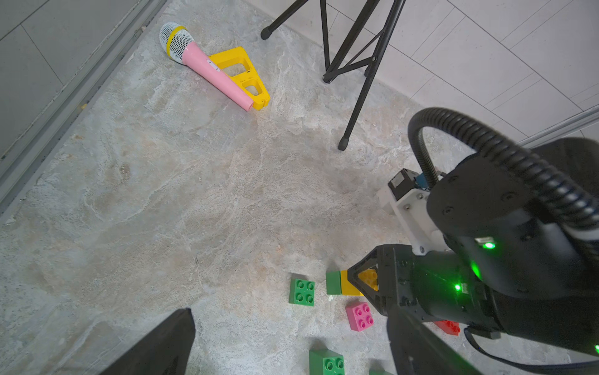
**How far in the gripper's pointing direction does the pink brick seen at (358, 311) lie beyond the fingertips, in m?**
0.152 m

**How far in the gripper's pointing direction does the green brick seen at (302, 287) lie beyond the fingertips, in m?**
0.152 m

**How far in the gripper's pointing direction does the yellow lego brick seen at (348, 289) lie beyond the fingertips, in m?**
0.147 m

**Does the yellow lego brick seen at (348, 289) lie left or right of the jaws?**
right

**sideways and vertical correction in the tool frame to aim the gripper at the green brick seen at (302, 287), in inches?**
right by 0.7 in and down by 6.2 in

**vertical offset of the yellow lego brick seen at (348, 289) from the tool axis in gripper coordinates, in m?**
down by 0.155 m

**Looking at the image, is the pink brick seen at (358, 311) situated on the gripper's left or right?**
right

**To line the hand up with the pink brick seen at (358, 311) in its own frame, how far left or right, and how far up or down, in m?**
right by 0.106 m and down by 0.206 m

